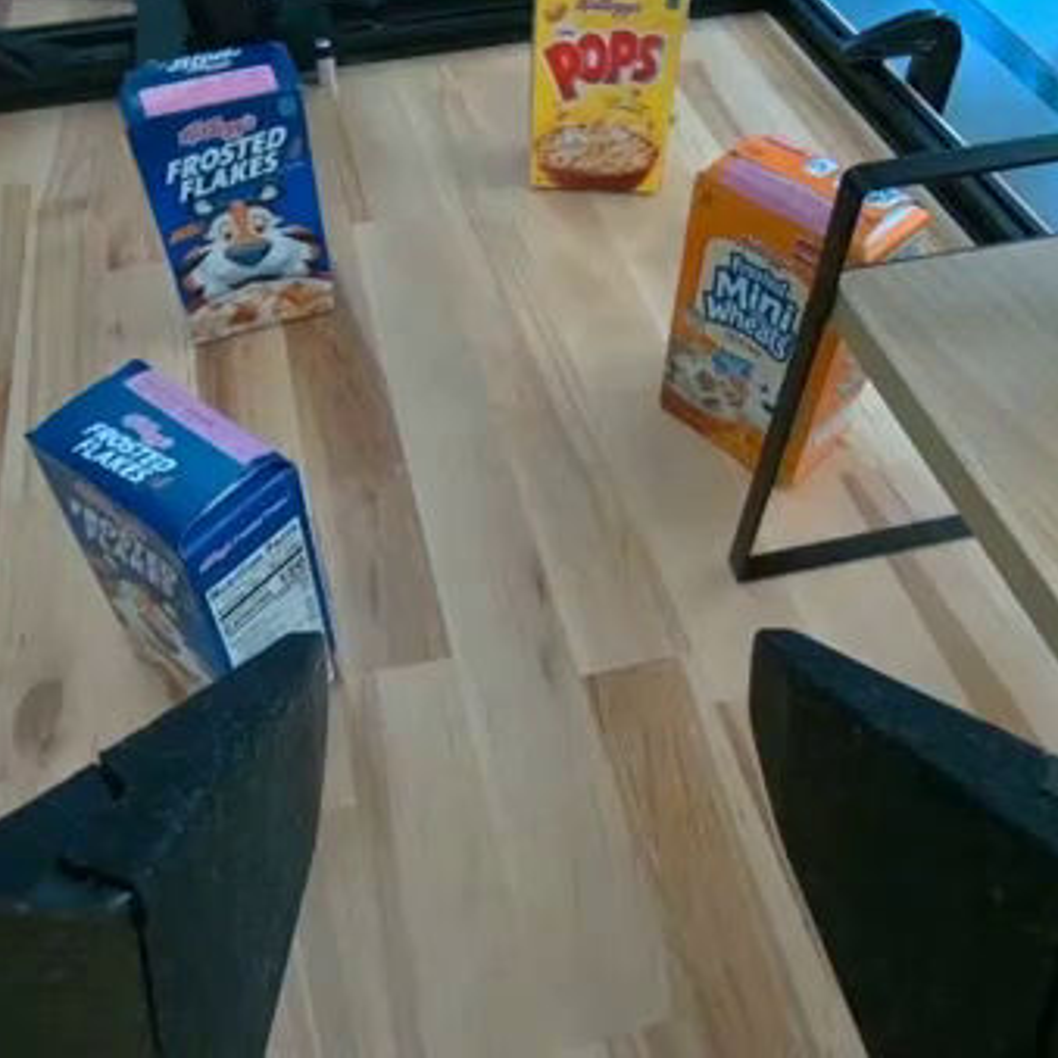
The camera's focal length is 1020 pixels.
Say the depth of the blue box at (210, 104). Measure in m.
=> about 0.412 m
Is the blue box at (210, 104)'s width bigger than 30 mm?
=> yes
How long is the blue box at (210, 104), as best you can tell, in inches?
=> about 4.9 in
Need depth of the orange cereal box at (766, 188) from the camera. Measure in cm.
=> about 35.8 cm
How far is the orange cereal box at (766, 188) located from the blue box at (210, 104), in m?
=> about 0.223 m
